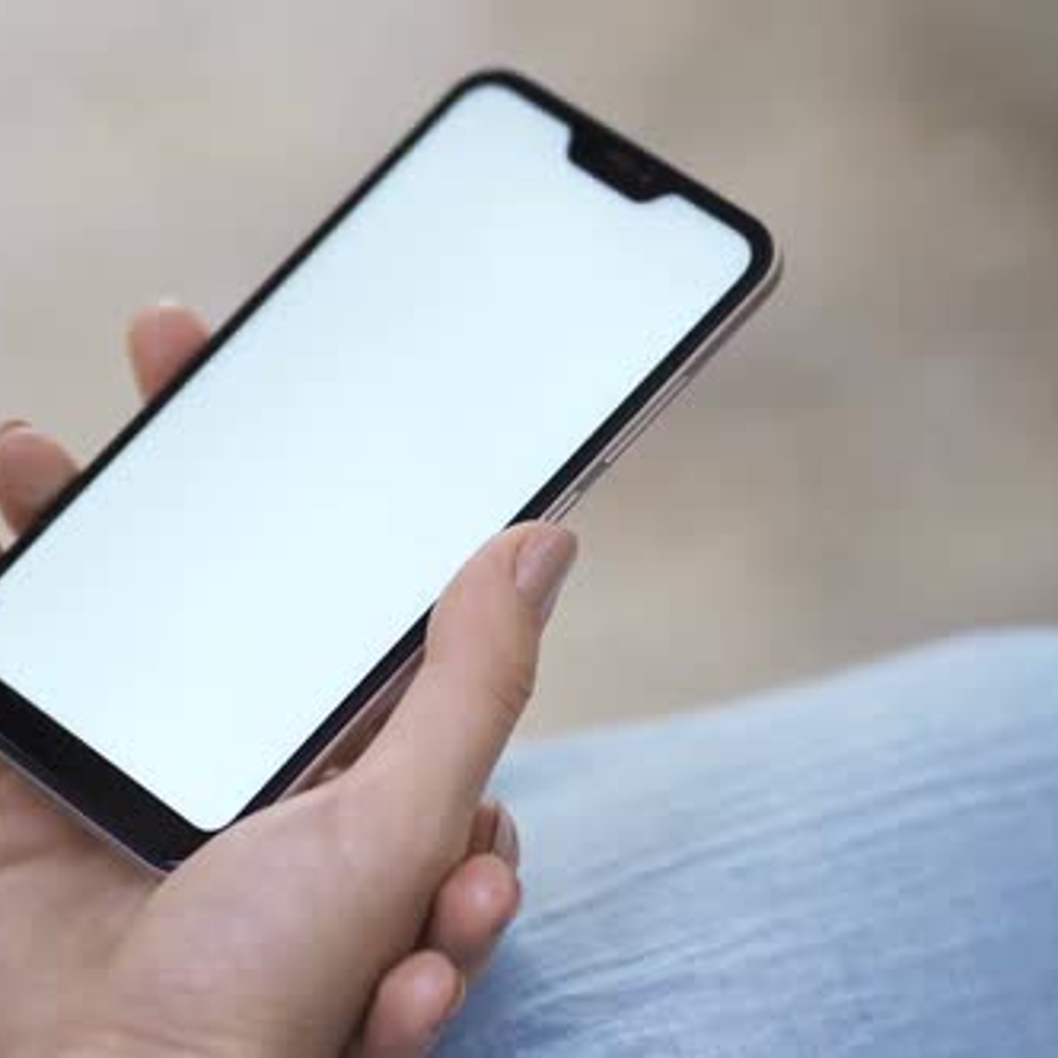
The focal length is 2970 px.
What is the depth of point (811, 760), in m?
0.494
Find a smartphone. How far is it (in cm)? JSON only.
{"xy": [345, 466], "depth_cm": 51.0}
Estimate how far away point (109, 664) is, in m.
0.501
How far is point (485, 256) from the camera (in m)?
0.520
